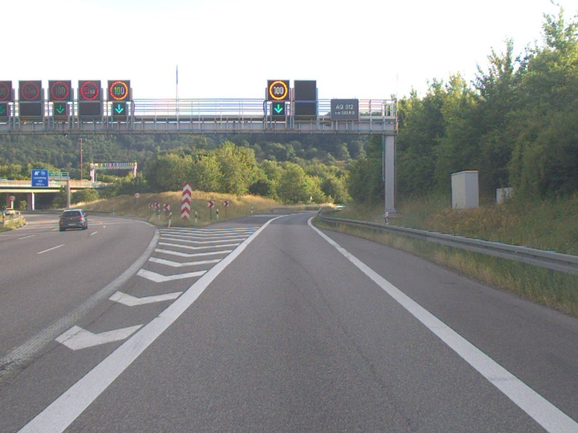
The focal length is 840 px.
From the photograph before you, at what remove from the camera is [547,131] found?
32667 millimetres

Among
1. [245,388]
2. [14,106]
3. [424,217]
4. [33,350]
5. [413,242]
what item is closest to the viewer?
[245,388]

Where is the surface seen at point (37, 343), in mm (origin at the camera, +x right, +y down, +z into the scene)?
(-2840, 1361, 9555)

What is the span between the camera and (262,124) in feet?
172

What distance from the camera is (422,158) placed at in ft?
188

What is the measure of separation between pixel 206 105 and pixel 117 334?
43.0m

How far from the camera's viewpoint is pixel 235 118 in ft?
172

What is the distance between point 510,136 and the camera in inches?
1464

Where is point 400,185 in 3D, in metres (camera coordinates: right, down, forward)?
(8.28, -2.22, 62.16)

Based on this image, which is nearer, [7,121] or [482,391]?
[482,391]

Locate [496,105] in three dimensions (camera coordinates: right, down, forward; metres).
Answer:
(10.64, -5.43, 42.68)

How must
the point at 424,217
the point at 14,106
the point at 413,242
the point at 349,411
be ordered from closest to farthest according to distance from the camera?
the point at 349,411, the point at 413,242, the point at 424,217, the point at 14,106

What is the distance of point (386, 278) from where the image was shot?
18.8 meters

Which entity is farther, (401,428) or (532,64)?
(532,64)

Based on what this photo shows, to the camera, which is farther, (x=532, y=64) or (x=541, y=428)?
(x=532, y=64)

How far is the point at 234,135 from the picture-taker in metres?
52.7

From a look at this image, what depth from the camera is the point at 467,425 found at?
5.97 m

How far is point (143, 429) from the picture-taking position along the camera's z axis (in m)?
5.95

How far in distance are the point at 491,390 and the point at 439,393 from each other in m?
0.54

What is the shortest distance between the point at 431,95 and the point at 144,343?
64.4 m

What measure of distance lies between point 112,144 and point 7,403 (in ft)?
153

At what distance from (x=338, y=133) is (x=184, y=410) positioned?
1832 inches

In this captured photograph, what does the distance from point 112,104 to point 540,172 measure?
29.8m
